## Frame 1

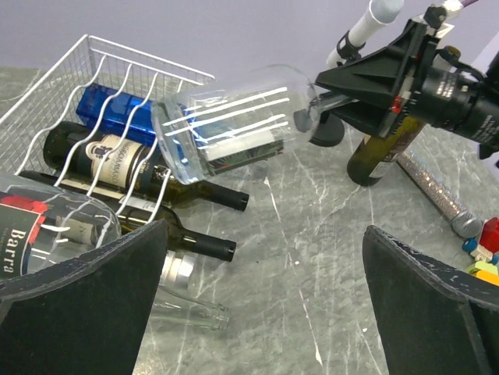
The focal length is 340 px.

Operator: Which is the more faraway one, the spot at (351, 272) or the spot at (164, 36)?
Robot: the spot at (164, 36)
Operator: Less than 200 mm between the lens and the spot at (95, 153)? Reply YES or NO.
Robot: NO
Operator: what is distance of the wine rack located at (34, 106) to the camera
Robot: about 614 mm
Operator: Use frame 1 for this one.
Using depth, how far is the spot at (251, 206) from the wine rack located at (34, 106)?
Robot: about 415 mm
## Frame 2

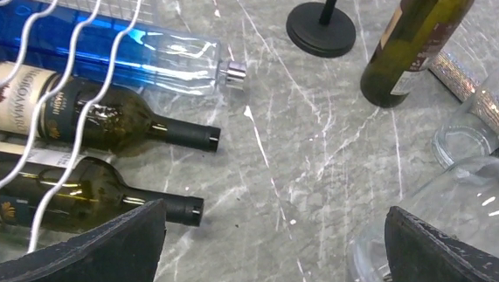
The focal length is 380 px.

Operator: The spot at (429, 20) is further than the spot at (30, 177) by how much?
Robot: about 78 mm
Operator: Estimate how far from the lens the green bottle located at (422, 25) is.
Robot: about 429 mm
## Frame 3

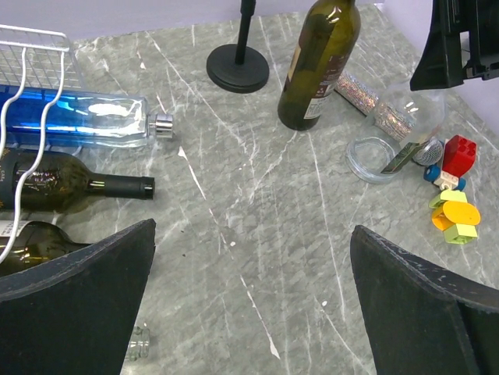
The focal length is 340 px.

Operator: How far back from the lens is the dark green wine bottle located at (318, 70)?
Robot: about 464 mm
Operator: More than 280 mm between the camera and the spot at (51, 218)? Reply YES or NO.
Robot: YES
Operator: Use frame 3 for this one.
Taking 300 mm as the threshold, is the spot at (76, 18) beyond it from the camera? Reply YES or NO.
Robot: YES
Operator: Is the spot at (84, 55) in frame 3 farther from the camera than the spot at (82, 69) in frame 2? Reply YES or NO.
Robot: YES
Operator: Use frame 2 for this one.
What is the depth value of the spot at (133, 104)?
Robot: about 419 mm
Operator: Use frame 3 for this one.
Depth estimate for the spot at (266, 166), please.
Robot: about 529 mm
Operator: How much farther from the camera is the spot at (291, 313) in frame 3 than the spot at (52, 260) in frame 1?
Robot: 121 mm
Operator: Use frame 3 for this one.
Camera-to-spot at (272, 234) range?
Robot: about 471 mm
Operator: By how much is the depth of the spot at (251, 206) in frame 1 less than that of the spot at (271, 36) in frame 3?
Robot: 110 mm
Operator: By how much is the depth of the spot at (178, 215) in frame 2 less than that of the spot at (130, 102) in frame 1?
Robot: 178 mm
